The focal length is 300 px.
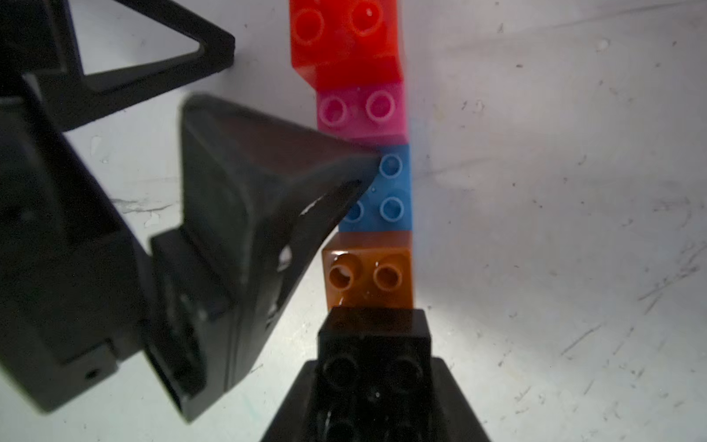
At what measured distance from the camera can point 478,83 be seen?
0.127 meters

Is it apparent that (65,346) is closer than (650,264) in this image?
Yes

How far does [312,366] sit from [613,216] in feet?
0.430

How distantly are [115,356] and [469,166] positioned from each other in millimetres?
131

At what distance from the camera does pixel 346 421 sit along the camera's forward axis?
7.8cm

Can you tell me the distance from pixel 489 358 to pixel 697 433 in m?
0.084

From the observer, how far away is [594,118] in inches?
4.61

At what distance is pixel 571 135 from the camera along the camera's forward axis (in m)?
0.120

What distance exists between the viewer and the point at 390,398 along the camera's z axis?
8.1 cm

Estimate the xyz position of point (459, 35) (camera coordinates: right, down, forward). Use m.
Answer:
(0.048, -0.078, 0.128)

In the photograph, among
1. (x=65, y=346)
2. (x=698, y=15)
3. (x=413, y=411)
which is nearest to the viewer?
(x=65, y=346)

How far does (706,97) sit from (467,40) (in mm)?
96

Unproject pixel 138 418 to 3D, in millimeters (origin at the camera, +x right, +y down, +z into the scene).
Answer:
(-121, 104, 182)

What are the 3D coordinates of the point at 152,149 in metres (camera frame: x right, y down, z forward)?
(-0.111, -0.037, 0.170)

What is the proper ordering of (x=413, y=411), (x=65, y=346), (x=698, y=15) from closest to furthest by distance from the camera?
(x=65, y=346) < (x=413, y=411) < (x=698, y=15)

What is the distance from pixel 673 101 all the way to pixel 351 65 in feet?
0.435

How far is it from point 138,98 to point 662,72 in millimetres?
221

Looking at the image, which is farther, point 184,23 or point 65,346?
point 184,23

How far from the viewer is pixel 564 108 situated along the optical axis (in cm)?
12.0

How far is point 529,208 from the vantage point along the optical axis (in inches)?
4.94

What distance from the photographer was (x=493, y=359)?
0.133 metres

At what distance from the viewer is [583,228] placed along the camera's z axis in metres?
0.121

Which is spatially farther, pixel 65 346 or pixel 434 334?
pixel 434 334
